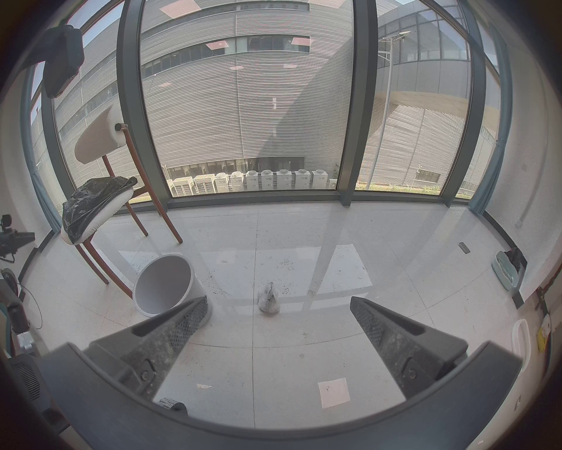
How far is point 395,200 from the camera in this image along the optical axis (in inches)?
46.48

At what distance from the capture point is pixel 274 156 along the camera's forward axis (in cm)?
101.2

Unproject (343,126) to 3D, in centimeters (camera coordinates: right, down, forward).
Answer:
(44.2, -70.1, 89.0)

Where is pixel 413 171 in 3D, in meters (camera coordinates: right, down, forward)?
(1.254, -0.520, 1.086)

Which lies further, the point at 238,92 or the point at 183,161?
the point at 183,161

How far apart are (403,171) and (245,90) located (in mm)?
1421

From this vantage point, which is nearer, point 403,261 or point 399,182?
point 403,261

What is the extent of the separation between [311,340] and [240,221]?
2.520ft

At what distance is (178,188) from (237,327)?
113.8 cm

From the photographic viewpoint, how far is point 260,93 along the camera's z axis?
2.422 ft

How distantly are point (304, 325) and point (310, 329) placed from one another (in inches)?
1.09

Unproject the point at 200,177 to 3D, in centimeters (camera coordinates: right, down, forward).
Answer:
(-62.2, -37.8, 105.3)

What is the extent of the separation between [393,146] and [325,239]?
97.5 cm

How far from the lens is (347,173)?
3.255 feet

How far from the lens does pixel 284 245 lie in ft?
2.681

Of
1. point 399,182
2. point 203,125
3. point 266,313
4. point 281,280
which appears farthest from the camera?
point 399,182

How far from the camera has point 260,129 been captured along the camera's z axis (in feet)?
2.910

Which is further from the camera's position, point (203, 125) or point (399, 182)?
point (399, 182)

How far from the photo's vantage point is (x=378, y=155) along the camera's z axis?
3.301 ft

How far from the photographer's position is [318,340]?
1.509ft

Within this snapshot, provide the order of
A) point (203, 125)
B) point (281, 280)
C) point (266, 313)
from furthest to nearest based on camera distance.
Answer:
point (203, 125) > point (281, 280) > point (266, 313)

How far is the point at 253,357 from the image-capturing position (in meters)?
0.417

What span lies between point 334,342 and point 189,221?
1099 millimetres
